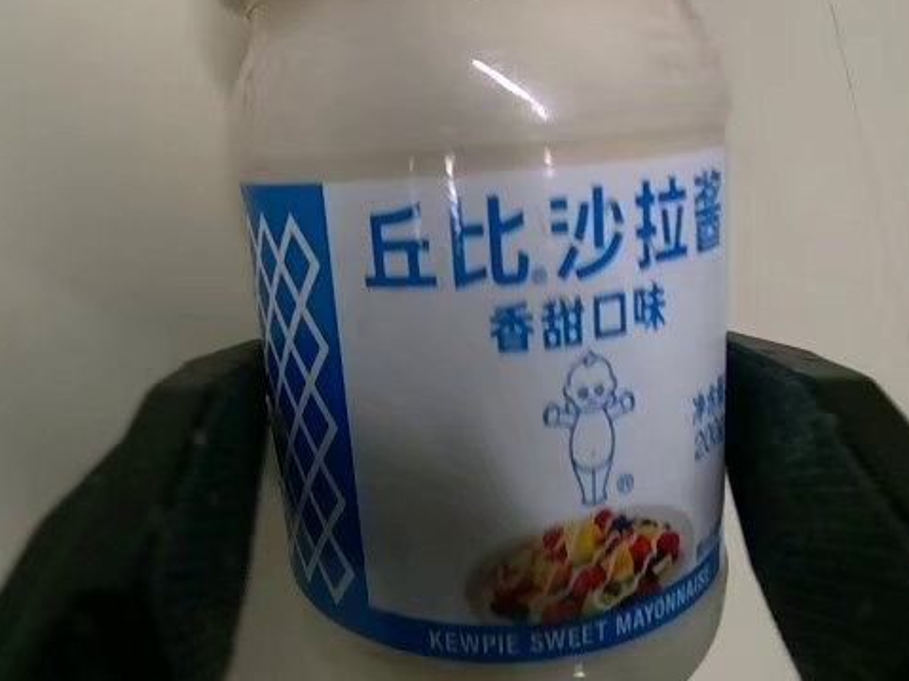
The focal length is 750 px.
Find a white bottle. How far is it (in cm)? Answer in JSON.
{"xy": [479, 129], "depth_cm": 6.6}
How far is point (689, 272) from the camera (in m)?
0.076
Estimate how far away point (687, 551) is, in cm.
8.1
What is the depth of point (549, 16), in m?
0.068
